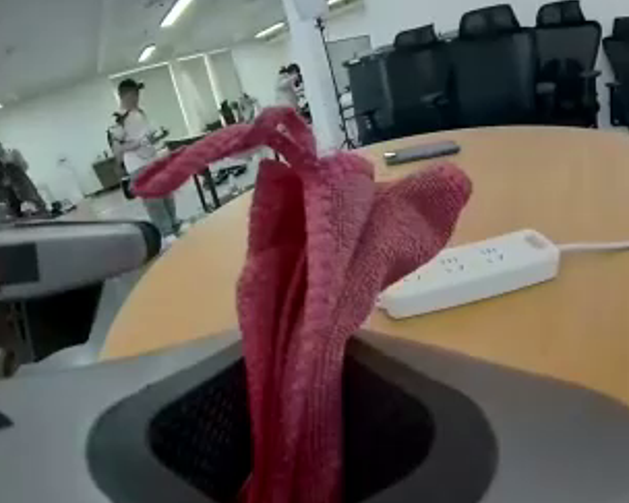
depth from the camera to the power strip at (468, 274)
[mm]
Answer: 311 millimeters
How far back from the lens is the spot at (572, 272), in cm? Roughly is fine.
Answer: 29 centimeters
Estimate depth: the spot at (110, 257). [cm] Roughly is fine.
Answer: 15 centimeters
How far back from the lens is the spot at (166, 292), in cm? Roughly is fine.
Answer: 47 centimeters
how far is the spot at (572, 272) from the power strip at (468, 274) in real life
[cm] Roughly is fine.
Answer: 12 centimeters
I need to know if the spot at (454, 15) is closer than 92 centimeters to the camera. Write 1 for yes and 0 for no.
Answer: 0
